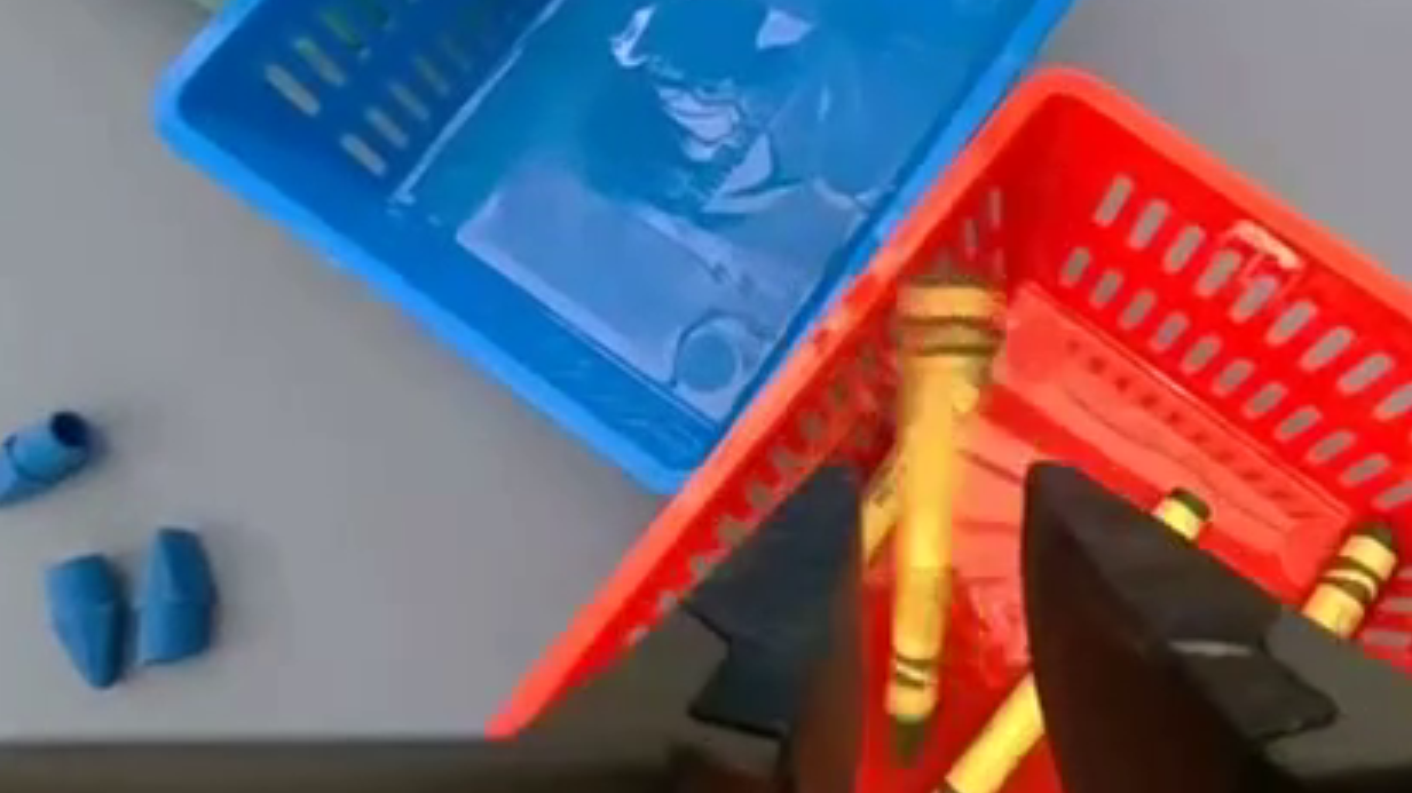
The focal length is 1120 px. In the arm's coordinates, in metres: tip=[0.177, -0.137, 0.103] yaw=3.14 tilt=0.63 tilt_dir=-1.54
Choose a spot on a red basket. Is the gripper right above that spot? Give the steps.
Red basket: at (1393, 417)
Going straight down, the gripper lands at: (904, 586)
Offset right in the image: about 0.079 m
Offset up in the image: about 0.025 m
Image right, in the arm's axes = (cos(yaw), sin(yaw)) = (cos(3.14), sin(3.14)) = (-1.000, 0.002)
Image up, in the arm's axes = (-sin(yaw), cos(yaw)) = (-0.002, -1.000)
Move = offset right * image right + offset up * image up = 0.079 * (-1.000, 0.002) + 0.025 * (-0.002, -1.000) = (-0.079, -0.025) m
New position = tip + move = (0.177, -0.137) + (-0.079, -0.025) = (0.098, -0.162) m
Distance to move = sqrt((-0.079)^2 + (-0.025)^2) = 0.083 m
Lined up (within 0.02 m)? 0.083 >= 0.02, so no
